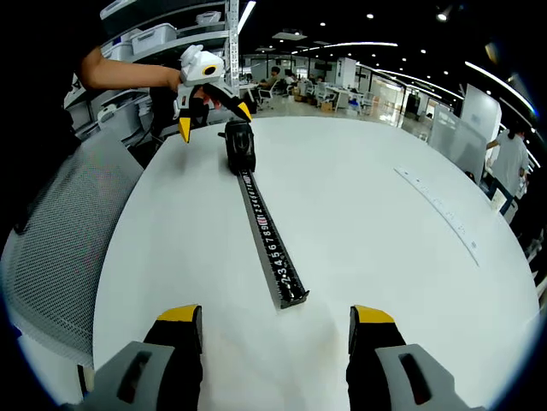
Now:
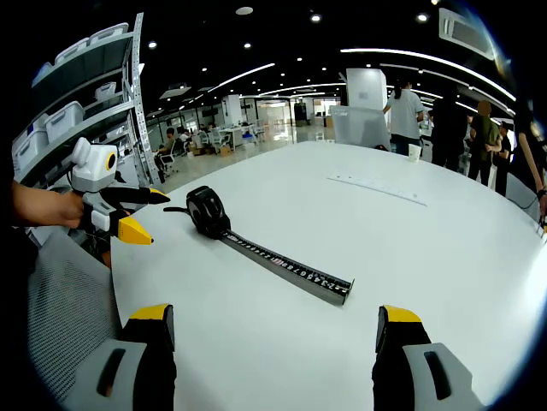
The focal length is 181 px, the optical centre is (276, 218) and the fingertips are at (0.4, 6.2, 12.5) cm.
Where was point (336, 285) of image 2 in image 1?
[290, 283]
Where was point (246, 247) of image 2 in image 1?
[250, 192]
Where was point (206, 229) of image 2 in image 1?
[230, 162]
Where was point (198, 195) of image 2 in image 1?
[233, 126]
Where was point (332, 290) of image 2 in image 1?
[279, 285]
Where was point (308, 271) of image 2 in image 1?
[279, 247]
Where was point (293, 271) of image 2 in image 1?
[265, 239]
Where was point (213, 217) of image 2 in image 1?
[238, 152]
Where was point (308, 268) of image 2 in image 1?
[281, 244]
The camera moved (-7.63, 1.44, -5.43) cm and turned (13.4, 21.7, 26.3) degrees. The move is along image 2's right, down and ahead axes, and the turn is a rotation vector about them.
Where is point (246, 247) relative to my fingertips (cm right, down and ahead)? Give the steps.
Same point in image 1: (250, 192)
Lens distortion: small
With the camera's turn undone = (250, 192) rotated by (-13.4, -21.7, -26.3) degrees = (174, 267)
Shift in x = 174 - 246 = -72 px
Pixels from centre = 174 - 276 = -102 px
Depth = (focal length × move right - pixels from centre × move ahead) / shift = (181 × (-7.63) - (-102) × (-5.43)) / (-72) = (-1381.03 - 553.86) / (-72) = -1934.89 / (-72) = 26.9 cm
Right of the camera = (x - centre x) × depth / focal length = (246 - 276) × 26.9 / 181 = -4.5 cm
Down from the camera = (y - centre y) × depth / focal length = (247 - 218) × 26.9 / 181 = 4.3 cm
Offset = (right, down, depth) - fingertips = (-4.5, 4.3, 26.9) - (0.4, 6.2, 12.5) = (-4.9, -1.9, 14.4) cm
Between the fingers? no
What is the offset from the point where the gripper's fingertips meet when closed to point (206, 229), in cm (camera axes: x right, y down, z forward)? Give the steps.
Same point in image 1: (230, 162)
Lens distortion: small
With the camera's turn undone = (230, 162) rotated by (-13.4, -21.7, -26.3) degrees = (135, 246)
Shift in x = 135 - 206 = -71 px
Pixels from centre = 135 - 276 = -141 px
Depth = (focal length × move right - pixels from centre × move ahead) / shift = (181 × (-7.63) - (-141) × (-5.43)) / (-71) = (-1381.03 - 765.63) / (-71) = -2146.66 / (-71) = 30.2 cm
Right of the camera ≈ -12.3 cm
Down from the camera ≈ 2.0 cm
Offset = (right, down, depth) - fingertips = (-12.3, 2.0, 30.2) - (0.4, 6.2, 12.5) = (-12.7, -4.2, 17.7) cm
Between the fingers? no
